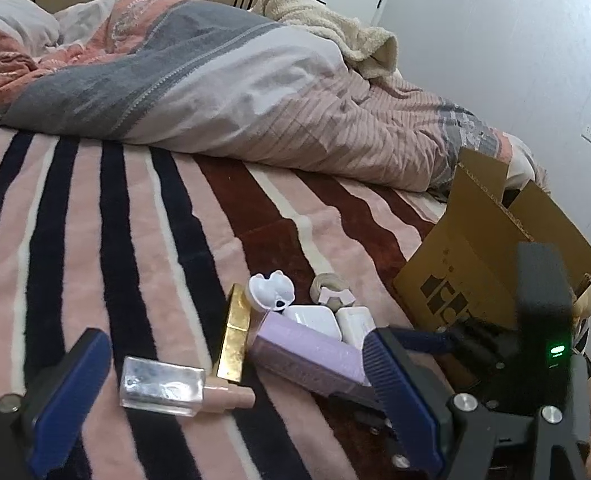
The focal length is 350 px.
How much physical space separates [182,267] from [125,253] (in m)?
0.05

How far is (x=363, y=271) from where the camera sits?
381 millimetres

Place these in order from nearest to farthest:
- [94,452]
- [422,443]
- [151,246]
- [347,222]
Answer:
1. [422,443]
2. [94,452]
3. [151,246]
4. [347,222]

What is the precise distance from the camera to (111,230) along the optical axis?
294 millimetres

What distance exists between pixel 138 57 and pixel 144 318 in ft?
1.41

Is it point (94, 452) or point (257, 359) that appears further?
point (257, 359)

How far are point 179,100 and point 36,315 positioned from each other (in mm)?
337

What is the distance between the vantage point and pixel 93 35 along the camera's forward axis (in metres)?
0.54

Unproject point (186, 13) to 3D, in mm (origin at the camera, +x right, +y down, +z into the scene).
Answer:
(-188, -431, 528)

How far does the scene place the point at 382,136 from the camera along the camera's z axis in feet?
1.91

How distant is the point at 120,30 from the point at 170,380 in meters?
0.67

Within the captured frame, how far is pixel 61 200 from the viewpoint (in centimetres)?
29.7

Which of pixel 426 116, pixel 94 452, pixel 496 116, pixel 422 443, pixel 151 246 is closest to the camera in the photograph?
pixel 422 443

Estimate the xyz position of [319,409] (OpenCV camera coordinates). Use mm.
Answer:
(22, 128, 241)

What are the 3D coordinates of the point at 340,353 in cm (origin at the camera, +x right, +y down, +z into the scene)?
(3.3, 7.9, 23.4)

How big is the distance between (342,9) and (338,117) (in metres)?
2.73

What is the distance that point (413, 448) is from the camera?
3.01 inches

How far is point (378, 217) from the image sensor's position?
1.631ft

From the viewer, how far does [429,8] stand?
222.0cm

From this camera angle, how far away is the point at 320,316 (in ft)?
0.98

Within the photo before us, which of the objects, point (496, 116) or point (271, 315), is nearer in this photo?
point (271, 315)

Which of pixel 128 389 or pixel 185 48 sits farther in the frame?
pixel 185 48

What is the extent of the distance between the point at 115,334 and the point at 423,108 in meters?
0.92
